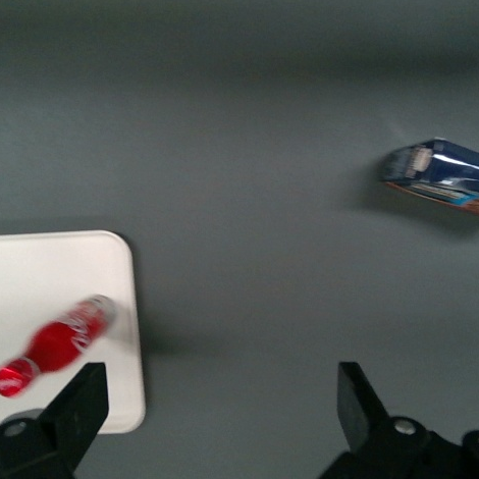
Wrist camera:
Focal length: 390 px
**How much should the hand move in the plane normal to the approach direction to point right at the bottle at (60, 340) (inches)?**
It's 6.7 in to the left and 3.1 in down.

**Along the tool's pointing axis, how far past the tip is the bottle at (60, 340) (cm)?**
About 21.7 cm.

